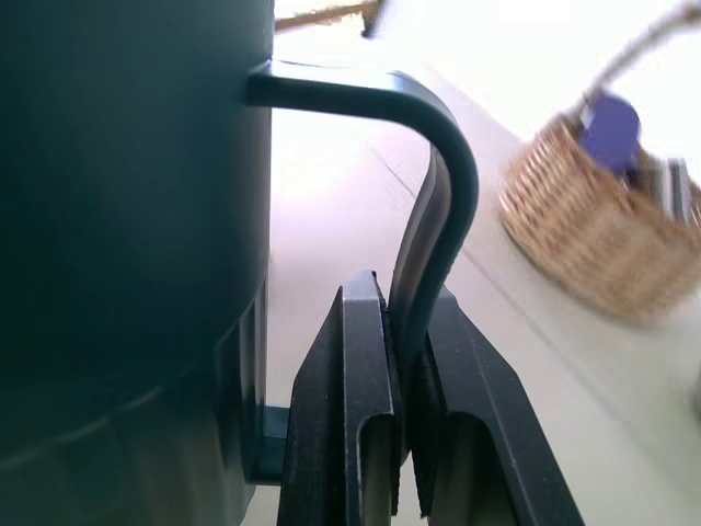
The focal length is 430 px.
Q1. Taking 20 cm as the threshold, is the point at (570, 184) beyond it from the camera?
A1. yes

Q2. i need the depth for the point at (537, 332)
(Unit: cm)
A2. I'd estimate 33.1 cm.

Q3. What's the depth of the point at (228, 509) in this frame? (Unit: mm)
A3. Looks like 80 mm.

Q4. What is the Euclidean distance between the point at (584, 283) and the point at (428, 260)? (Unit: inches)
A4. About 14.2 in, straight-line.

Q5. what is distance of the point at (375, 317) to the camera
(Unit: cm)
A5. About 7.2 cm from the camera.

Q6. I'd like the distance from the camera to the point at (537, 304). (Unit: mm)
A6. About 358 mm.

